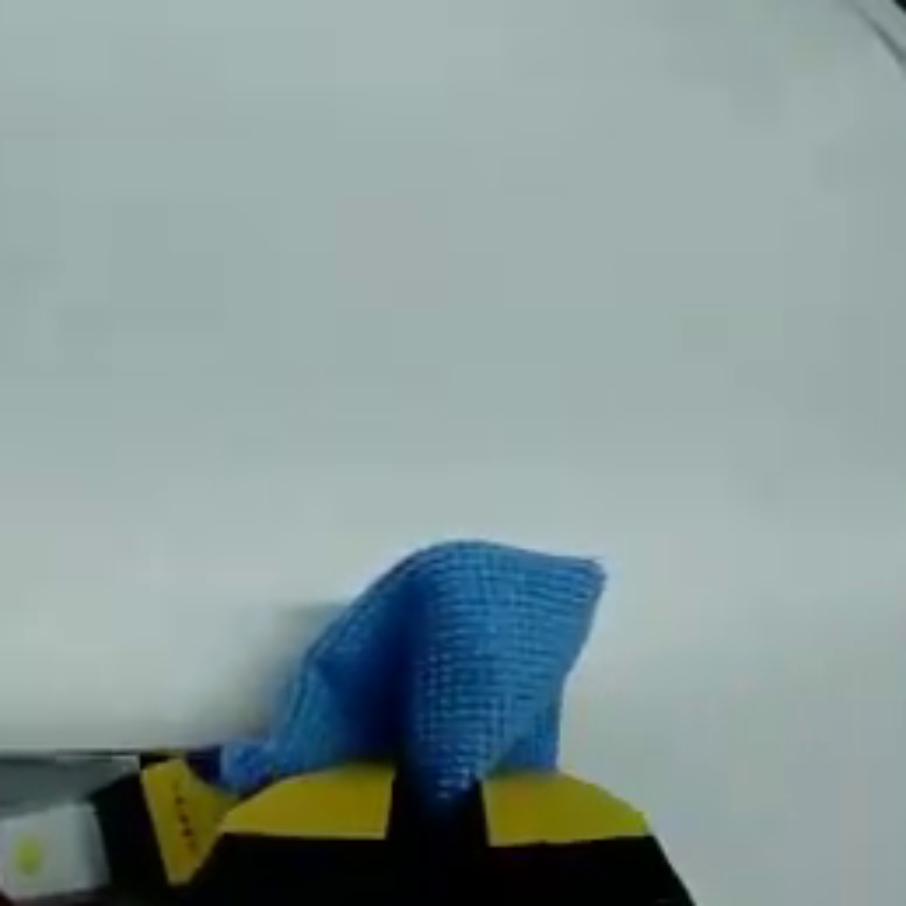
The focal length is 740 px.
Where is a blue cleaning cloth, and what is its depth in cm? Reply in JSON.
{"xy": [442, 669], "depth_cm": 11.5}
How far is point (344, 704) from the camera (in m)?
0.12
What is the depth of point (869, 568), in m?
0.24
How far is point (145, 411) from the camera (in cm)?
13.3
